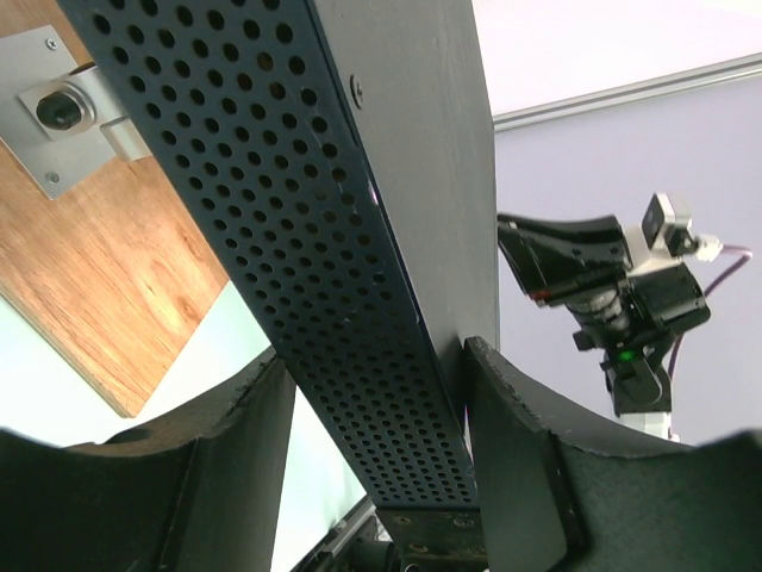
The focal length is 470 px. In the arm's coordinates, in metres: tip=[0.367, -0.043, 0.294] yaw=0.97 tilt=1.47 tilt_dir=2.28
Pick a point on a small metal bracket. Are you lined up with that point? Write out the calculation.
Small metal bracket: at (60, 155)
Where the gripper would land if lowered straight down: left of the image
Error right in the image ≈ 0.025 m
Error up in the image ≈ 0.175 m
Image right, in the arm's axes = (cos(yaw), sin(yaw)) = (cos(0.97), sin(0.97)) = (0.565, 0.825)
Image up, in the arm's axes = (-sin(yaw), cos(yaw)) = (-0.825, 0.565)
Move = error right * image right + error up * image up = 0.025 * (0.565, 0.825) + 0.175 * (-0.825, 0.565) = (-0.130, 0.119) m
New position = tip + move = (0.367, -0.043) + (-0.130, 0.119) = (0.237, 0.076) m
Length of the move = sqrt((-0.130)^2 + 0.119^2) = 0.176 m
Lined up (within 0.02 m)? 0.176 >= 0.02, so no
